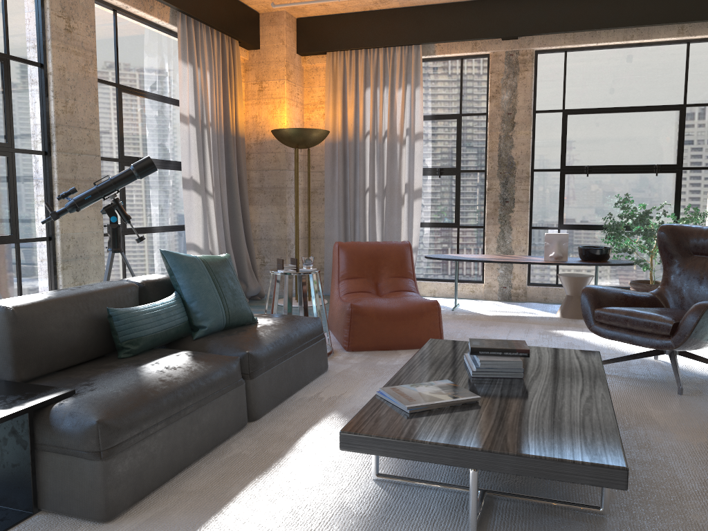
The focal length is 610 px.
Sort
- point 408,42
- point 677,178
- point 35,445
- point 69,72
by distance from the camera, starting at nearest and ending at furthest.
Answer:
point 35,445 → point 69,72 → point 677,178 → point 408,42

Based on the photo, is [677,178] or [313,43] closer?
[677,178]

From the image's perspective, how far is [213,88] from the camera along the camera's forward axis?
20.1 feet

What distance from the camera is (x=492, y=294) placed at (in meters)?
6.87

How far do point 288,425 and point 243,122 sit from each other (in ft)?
14.8

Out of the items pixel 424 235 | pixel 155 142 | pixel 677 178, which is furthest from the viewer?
pixel 424 235

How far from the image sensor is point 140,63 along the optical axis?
5.45 m

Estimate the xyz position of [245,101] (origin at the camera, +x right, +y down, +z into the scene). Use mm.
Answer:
(-1247, -1884, 7066)

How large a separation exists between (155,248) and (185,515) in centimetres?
397

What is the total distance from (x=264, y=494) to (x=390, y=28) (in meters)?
5.71

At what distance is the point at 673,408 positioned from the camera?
3.25m

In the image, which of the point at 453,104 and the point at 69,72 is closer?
the point at 69,72

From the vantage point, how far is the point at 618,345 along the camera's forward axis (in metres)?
4.66

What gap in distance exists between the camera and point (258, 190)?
712cm

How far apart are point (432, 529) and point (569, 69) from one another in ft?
18.7

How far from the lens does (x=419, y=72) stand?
22.2 feet

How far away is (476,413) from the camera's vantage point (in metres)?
2.25

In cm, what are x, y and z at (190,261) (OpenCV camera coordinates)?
(-88, -2, 330)

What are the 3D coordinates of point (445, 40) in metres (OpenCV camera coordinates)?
(0.98, -2.41, 6.58)

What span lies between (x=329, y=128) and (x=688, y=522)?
5.80 m

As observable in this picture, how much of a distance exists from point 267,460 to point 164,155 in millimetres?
3996

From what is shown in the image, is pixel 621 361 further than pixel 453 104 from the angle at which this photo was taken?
No

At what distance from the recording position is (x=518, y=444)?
77.3 inches
